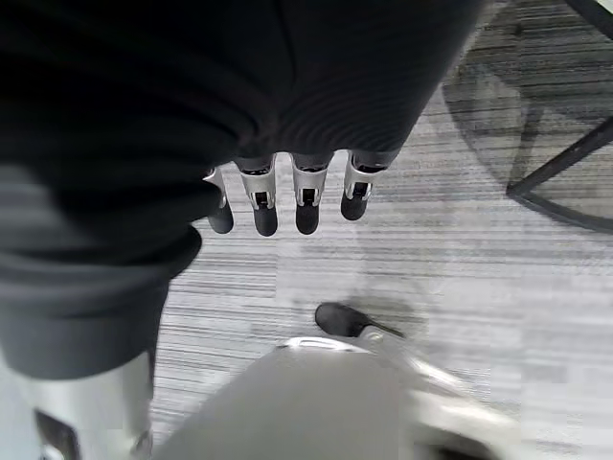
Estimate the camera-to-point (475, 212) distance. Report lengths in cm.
The camera is 52.3 centimeters from point (475, 212).
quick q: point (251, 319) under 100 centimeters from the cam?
Yes
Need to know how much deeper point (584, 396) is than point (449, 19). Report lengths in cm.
That's about 43.9 centimeters.
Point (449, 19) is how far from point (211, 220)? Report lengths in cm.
14.7 centimeters
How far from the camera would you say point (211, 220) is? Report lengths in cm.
Estimated at 17.8 centimeters.
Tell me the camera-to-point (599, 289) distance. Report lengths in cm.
Around 48.6 centimeters.
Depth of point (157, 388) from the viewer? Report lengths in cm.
70.1 centimeters or so.
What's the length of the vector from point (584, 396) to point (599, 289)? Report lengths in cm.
About 18.0 centimeters.
